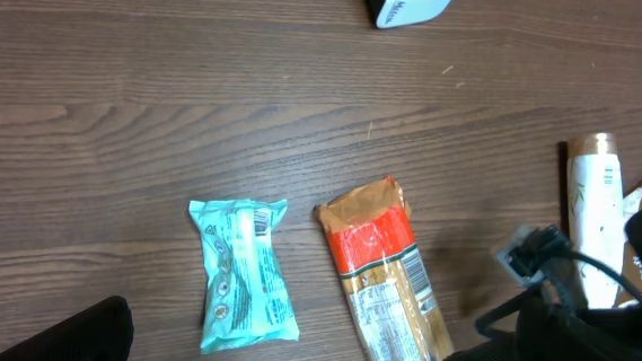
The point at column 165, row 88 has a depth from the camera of 343 mm.
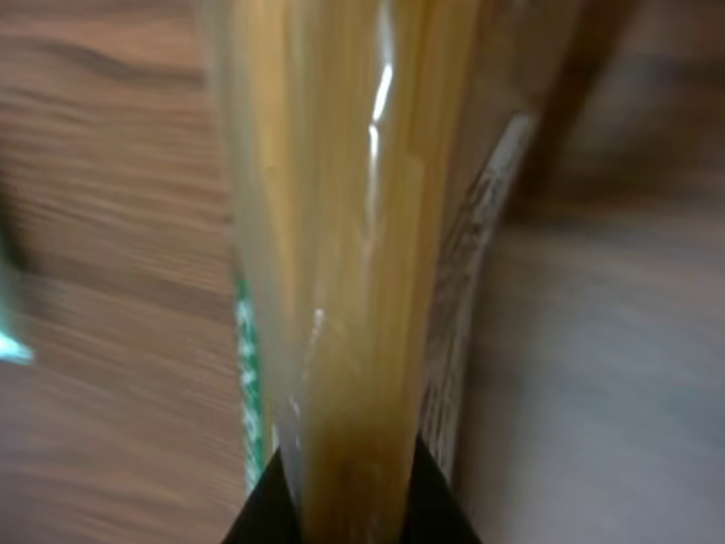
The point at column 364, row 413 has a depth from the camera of 73 mm.
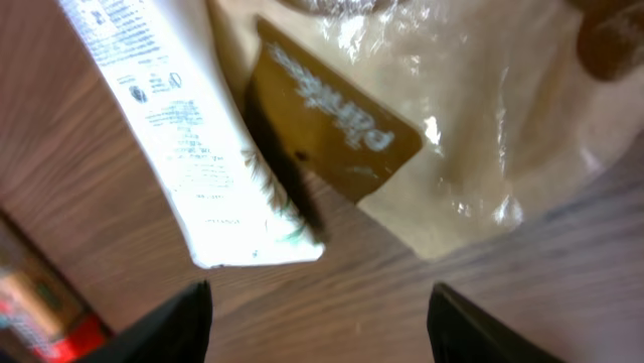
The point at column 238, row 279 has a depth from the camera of 227 mm.
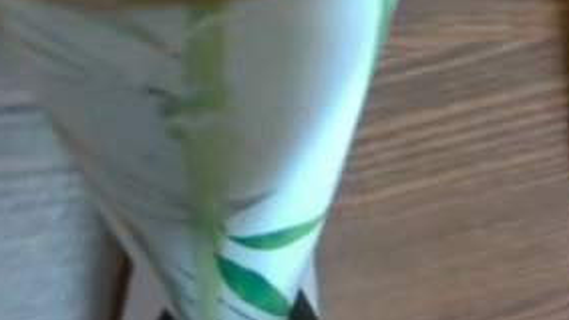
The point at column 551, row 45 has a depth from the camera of 182 mm.
